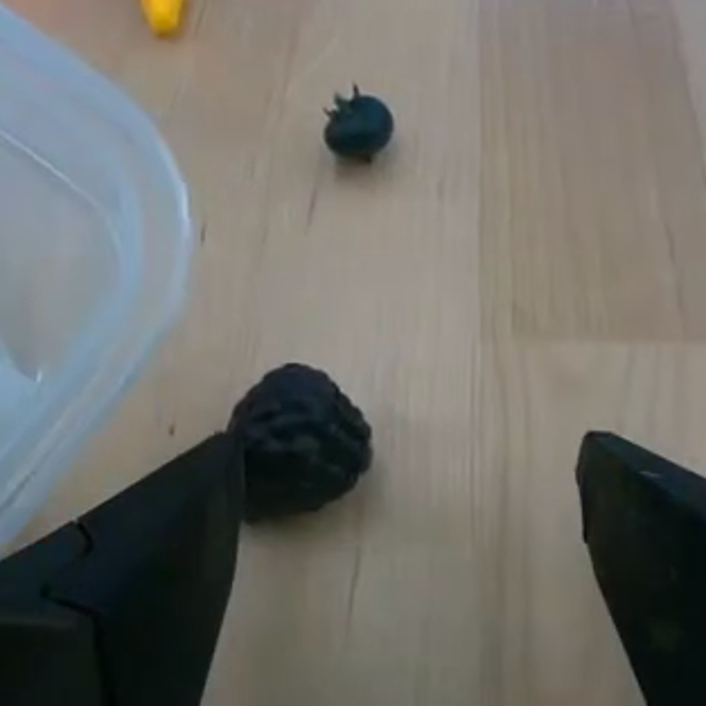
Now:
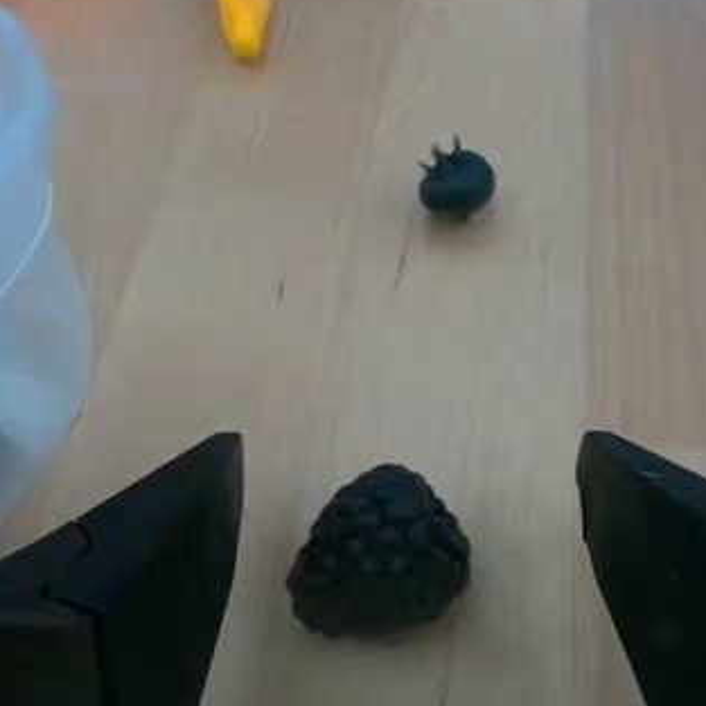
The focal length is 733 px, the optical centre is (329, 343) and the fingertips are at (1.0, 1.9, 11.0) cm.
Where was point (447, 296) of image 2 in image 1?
[355, 225]
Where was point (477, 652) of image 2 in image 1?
[385, 526]
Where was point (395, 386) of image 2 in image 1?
[309, 304]
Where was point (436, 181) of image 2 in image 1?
[338, 125]
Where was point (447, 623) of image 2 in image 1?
[355, 500]
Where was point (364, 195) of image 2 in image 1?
[276, 144]
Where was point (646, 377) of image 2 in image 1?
[533, 283]
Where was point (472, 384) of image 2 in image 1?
[378, 298]
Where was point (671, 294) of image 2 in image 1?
[555, 210]
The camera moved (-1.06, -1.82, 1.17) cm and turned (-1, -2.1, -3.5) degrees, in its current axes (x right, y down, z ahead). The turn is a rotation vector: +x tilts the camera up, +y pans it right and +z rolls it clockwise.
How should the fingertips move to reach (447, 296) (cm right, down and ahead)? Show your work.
Same point in image 1: (355, 225)
Lens distortion: small
With the camera's turn undone = (355, 225) rotated by (1, 2.1, 3.5) degrees = (390, 214)
Shift in y = 214 - 296 = -82 px
Pixels from centre = 214 - 343 = -129 px
Depth = (focal length × move down - pixels from centre × move ahead) / shift = (733 × (-1.82) - (-129) × 1.17) / (-82) = (-1334.06 - (-150.93)) / (-82) = -1183.13 / (-82) = 14.4 cm
Right of the camera = (x - centre x) × depth / focal length = (447 - 329) × 14.4 / 733 = 2.3 cm
Down from the camera = (y - centre y) × depth / focal length = (296 - 343) × 14.4 / 733 = -0.9 cm
Offset = (right, down, depth) - fingertips = (2.3, -0.9, 14.4) - (1.0, 1.9, 11.0) = (1.3, -2.8, 3.4) cm
Between the fingers? no
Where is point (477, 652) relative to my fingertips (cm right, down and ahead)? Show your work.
Same point in image 1: (385, 526)
Lens distortion: small
With the camera's turn undone = (385, 526) rotated by (1, 2.1, 3.5) degrees = (401, 517)
Shift in y = 517 - 652 = -135 px
Pixels from centre = 517 - 343 = 174 px
Depth = (focal length × move down - pixels from centre × move ahead) / shift = (733 × (-1.82) - 174 × 1.17) / (-135) = (-1334.06 - 203.58) / (-135) = -1537.64 / (-135) = 11.4 cm
Right of the camera = (x - centre x) × depth / focal length = (477 - 329) × 11.4 / 733 = 2.3 cm
Down from the camera = (y - centre y) × depth / focal length = (652 - 343) × 11.4 / 733 = 4.8 cm
Offset = (right, down, depth) - fingertips = (2.3, 4.8, 11.4) - (1.0, 1.9, 11.0) = (1.3, 2.9, 0.4) cm
Between the fingers? no
